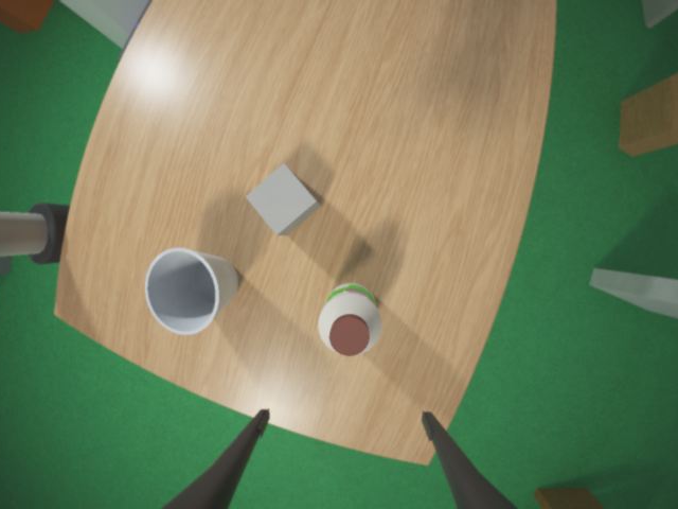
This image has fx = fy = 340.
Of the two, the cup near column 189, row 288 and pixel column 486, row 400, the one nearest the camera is the cup near column 189, row 288.
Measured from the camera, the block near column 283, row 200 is 30.2 cm away.
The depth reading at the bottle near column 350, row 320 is 24.3 cm.
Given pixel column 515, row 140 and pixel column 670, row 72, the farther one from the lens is pixel column 670, row 72.
